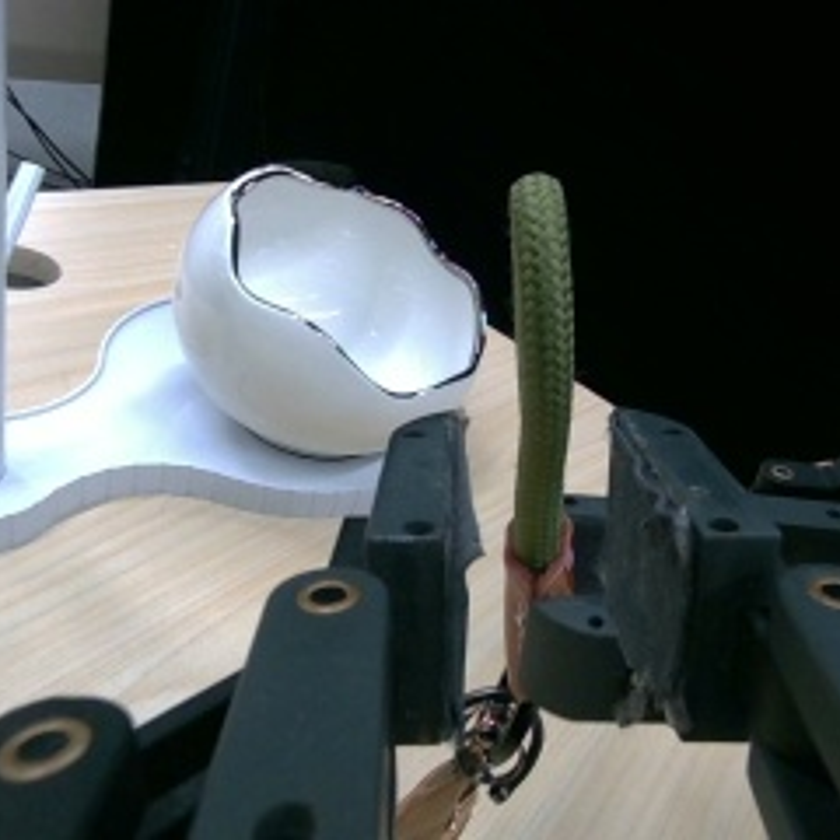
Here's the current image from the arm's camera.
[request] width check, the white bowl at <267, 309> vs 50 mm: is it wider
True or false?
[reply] true
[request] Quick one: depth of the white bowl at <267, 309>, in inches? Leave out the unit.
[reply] 10.9
